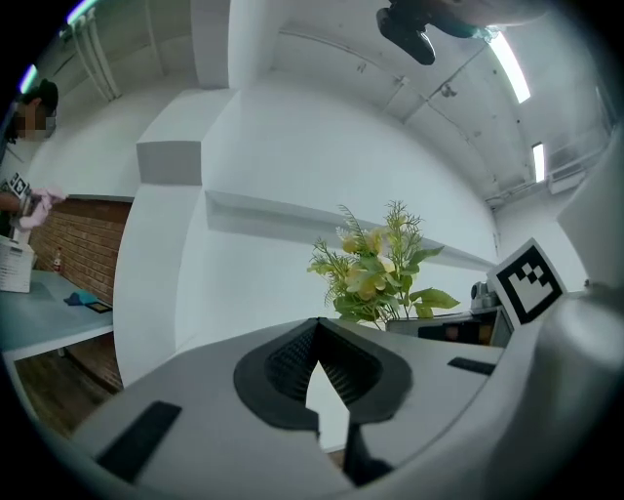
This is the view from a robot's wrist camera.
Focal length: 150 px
Query: What's the depth to pixel x=308, y=260?
Result: The depth of pixel x=308, y=260 is 90.8 cm.
Query: checking depth order, the flowers near x=374, y=278 or pixel x=311, y=229 nearer the camera?
Result: Checking the flowers near x=374, y=278 against pixel x=311, y=229, the one with less depth is the flowers near x=374, y=278.
Query: Checking: how far is pixel x=331, y=365 from my camera right now?
Result: The depth of pixel x=331, y=365 is 8.5 cm.
Query: What depth would a depth sensor at the camera report for pixel x=277, y=136?
Result: From the lens, pixel x=277, y=136 is about 81.9 cm away.
Query: how about pixel x=337, y=187, is it farther than 70 cm from the camera
Return a boolean.
Result: true
Query: Tell me how far it is between pixel x=337, y=187 and the flowers near x=374, y=278.
Result: The distance of pixel x=337, y=187 from the flowers near x=374, y=278 is about 83.5 cm.
Query: What's the depth to pixel x=348, y=128?
Result: Pixel x=348, y=128 has a depth from the camera of 102.5 cm.
Query: How far off is pixel x=430, y=236 from whoever took this picture?
Result: The scene depth at pixel x=430, y=236 is 110.7 cm.
